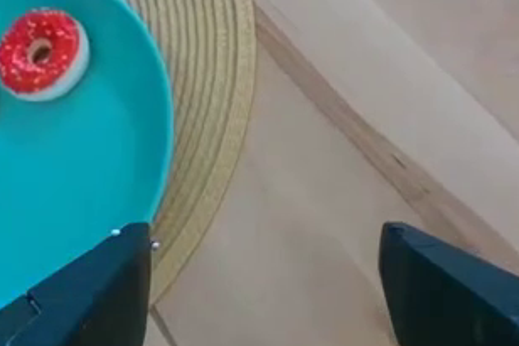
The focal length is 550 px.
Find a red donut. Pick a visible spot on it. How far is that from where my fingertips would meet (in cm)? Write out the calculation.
Where the fingertips would meet: at (278, 256), depth ≈ 10.9 cm
Red donut: at (42, 53), depth ≈ 27.7 cm
Forward = object depth − fingertip depth = 27.7 − 10.9 = 16.8 cm
Right of the fingertips ≈ -10.2 cm
Down from the fingertips ≈ -7.4 cm
Total distance = √(forward² + right² + down²) = √(16.8² + (-10.2)² + (-7.4)²) = 21.0 cm
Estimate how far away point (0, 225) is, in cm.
27.1
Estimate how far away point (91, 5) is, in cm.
27.3
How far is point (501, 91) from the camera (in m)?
0.240
